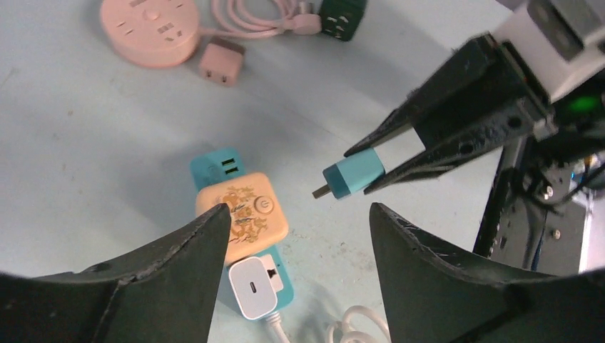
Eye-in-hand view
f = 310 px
- Viewed upside down, would the white charger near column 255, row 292 look higher in the photo than the teal plug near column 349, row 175?
- yes
- If the arm picks up the white charger and sets it down on the teal plug, is its sideways motion in the image rightward?
- yes
- If the picture were rotated 90 degrees clockwise, would the white charger appear below or above the teal plug?
- above
- If y coordinates were measured upward from the bottom edge of the photo, which of the white charger or the teal power strip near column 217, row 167 would have the smaller y?
- the white charger
